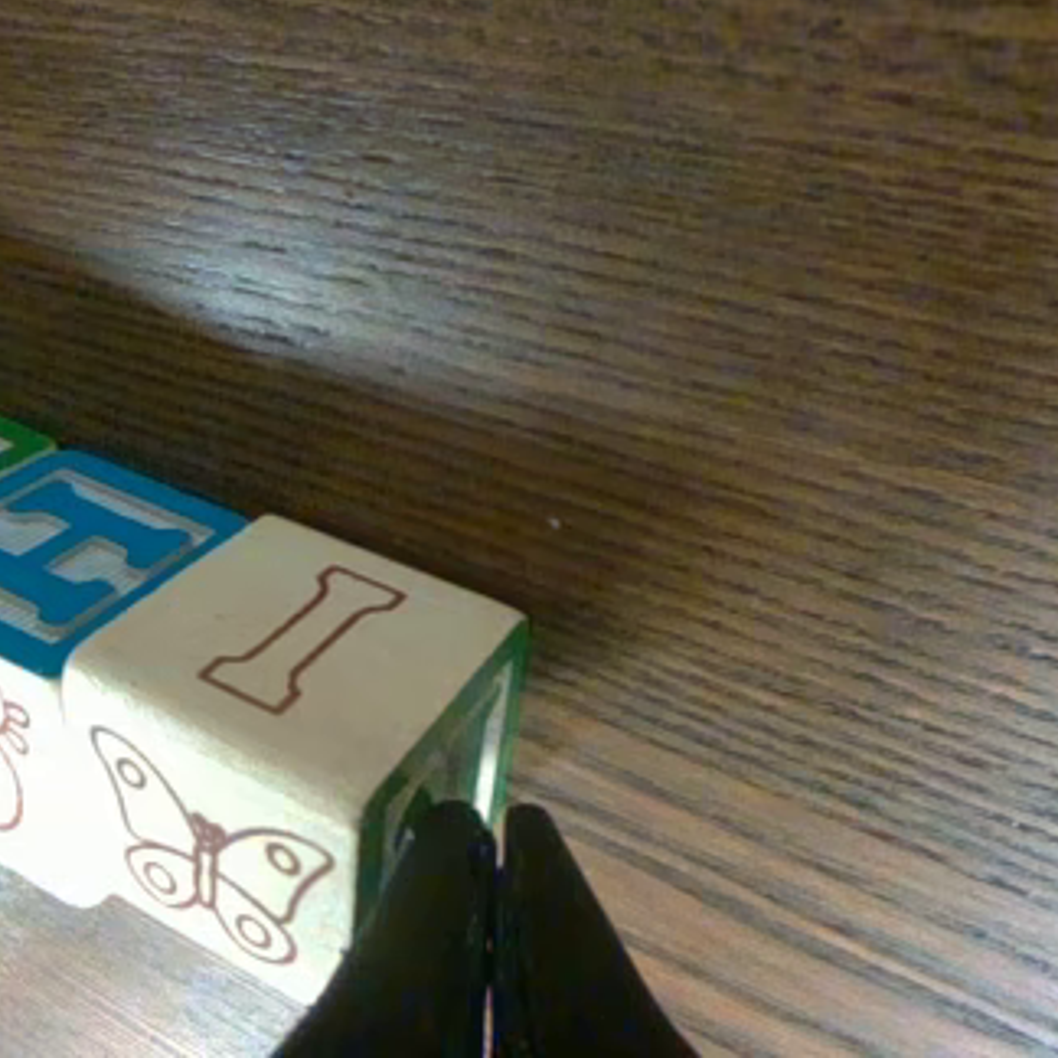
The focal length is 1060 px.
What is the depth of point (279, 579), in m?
0.102
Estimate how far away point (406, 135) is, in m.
0.088
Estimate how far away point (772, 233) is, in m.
0.077
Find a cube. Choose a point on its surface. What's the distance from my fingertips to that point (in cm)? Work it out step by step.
Where the fingertips would meet: pixel (481, 855), depth ≈ 9.5 cm
Cube: pixel (292, 693), depth ≈ 8.8 cm
Forward = object depth - fingertip depth = 8.8 - 9.5 = -0.7 cm
Right of the fingertips ≈ -1.6 cm
Down from the fingertips ≈ -1.6 cm
Total distance = sqrt(forward^2 + right^2 + down^2) = sqrt((-0.7)^2 + (-1.6)^2 + (-1.6)^2) = 2.4 cm
